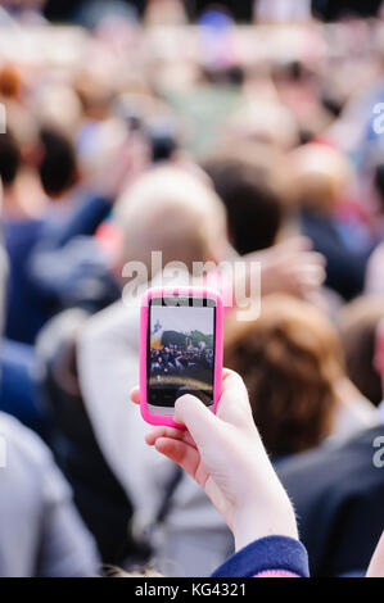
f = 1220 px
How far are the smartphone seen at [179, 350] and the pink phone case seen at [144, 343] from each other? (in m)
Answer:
0.031 m
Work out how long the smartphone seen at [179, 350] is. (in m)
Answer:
0.119 m
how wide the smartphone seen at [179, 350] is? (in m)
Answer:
0.070 m
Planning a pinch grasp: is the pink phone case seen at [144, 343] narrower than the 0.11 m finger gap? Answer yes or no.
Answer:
Yes
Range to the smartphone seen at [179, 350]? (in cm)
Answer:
105.1 cm
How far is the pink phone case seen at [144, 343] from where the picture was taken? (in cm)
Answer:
105.6 cm
